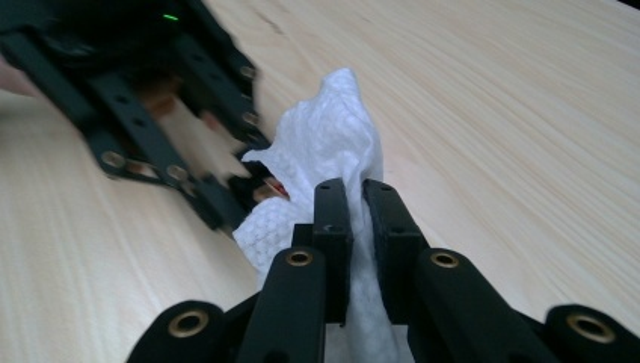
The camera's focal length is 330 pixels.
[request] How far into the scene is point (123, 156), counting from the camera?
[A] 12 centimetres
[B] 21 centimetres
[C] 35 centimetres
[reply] A
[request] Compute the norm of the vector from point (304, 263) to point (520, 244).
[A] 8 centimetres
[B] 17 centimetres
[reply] B
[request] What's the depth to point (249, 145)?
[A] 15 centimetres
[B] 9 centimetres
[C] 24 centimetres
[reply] A
